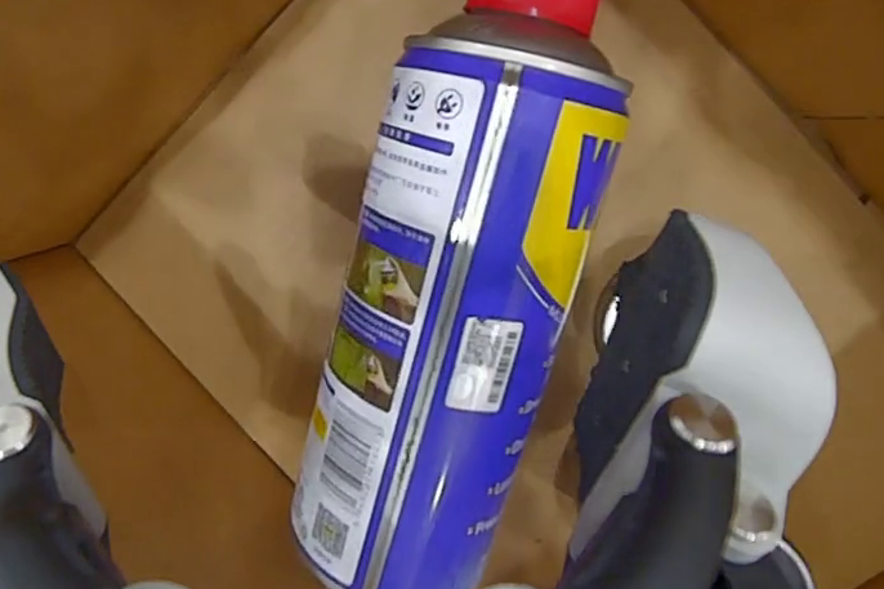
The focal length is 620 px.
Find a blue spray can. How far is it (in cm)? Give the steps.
Location: (456, 293)
Endpoints: (359, 232), (576, 288)
Size in pixels = sqrt((576 - 359)**2 + (288 - 232)**2) = 224 px
Real size ~ 5.8 cm
Depth = focal length * real size / size in pixels = 620 * 5.8 / 224 = 16.1 cm
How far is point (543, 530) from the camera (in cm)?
22.4
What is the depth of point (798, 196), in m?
0.19
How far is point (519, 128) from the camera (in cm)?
13.9
